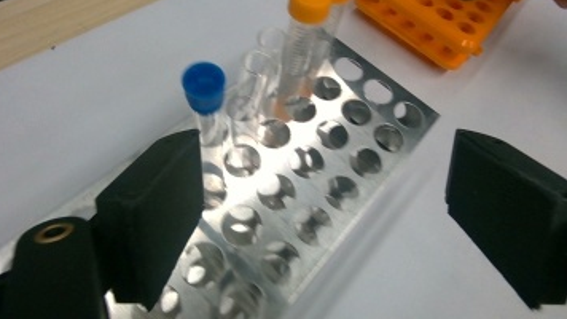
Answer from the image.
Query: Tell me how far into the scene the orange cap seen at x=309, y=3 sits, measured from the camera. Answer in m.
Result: 0.167 metres
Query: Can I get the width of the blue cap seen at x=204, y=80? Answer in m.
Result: 0.015 metres
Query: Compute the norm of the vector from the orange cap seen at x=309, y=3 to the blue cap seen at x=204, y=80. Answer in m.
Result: 0.068 metres
